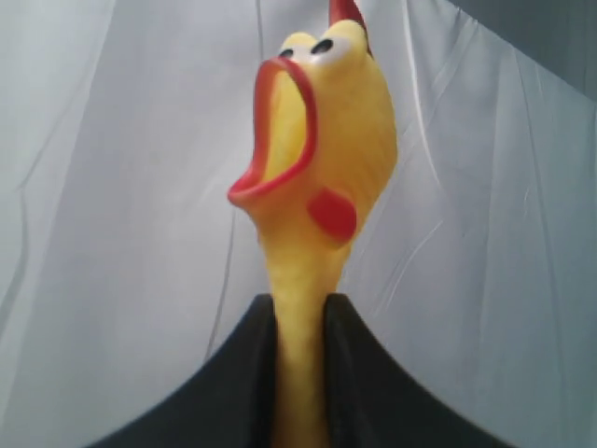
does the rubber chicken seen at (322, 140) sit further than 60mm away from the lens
yes
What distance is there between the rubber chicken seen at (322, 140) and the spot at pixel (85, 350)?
355mm
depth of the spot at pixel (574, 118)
794mm
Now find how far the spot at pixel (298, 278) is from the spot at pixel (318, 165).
27mm
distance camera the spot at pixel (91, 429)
379mm
